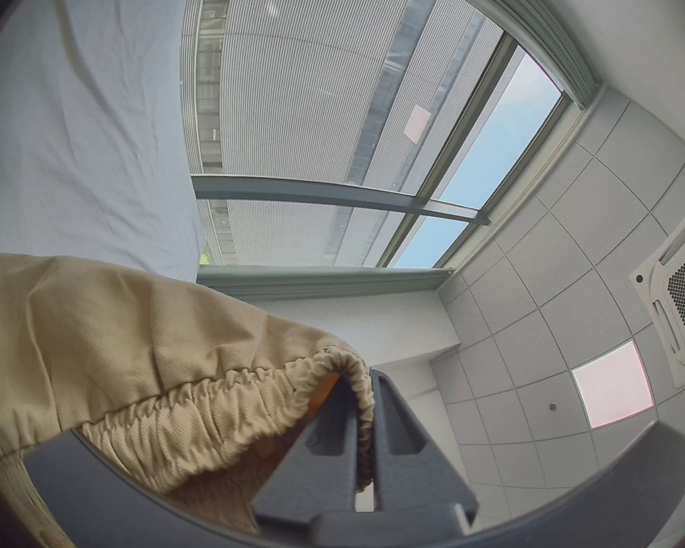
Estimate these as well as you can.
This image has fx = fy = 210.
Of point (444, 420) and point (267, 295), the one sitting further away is point (444, 420).
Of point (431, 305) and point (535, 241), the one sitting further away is point (431, 305).
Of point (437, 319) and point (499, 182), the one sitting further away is point (437, 319).
